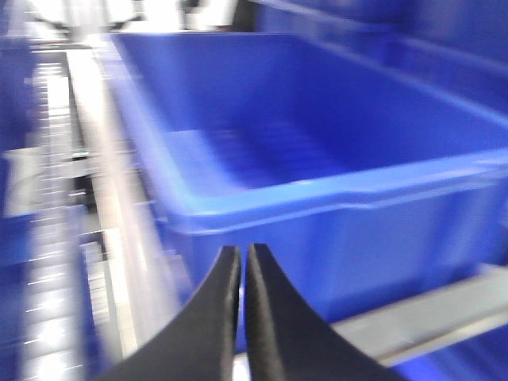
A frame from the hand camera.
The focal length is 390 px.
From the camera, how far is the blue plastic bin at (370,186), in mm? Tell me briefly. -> About 277mm from the camera.
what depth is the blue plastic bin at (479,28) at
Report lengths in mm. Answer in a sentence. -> The blue plastic bin at (479,28) sits about 611mm away.
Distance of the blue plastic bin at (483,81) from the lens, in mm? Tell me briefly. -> Depth: 583mm.
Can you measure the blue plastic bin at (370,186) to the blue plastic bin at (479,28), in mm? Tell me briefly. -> 493mm
